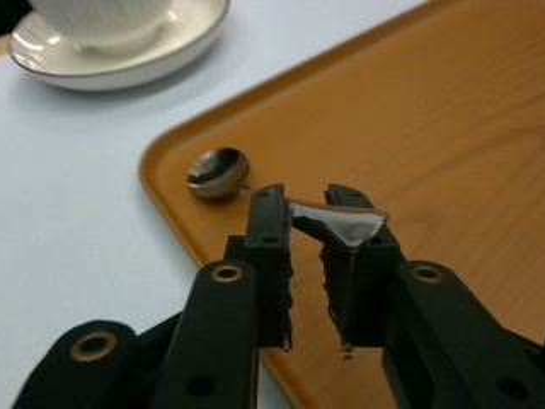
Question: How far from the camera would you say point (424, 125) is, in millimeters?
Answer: 231 mm

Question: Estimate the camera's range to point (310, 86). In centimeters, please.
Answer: 26.4 cm

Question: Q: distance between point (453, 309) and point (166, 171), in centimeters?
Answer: 19.2 cm

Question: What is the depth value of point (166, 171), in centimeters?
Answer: 22.5 cm

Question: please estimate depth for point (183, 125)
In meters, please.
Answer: 0.234 m

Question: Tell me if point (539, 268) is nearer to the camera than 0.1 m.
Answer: no

